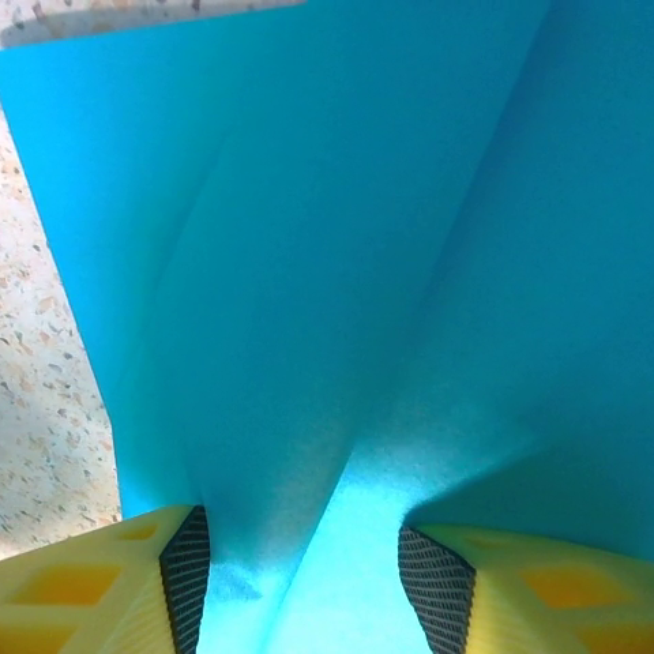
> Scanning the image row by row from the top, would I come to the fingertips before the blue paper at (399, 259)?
no
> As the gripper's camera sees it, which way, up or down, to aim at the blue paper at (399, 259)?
up
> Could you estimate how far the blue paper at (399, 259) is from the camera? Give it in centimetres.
6.4 centimeters
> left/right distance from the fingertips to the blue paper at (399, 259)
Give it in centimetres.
0.9 centimeters right
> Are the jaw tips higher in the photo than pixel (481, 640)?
yes
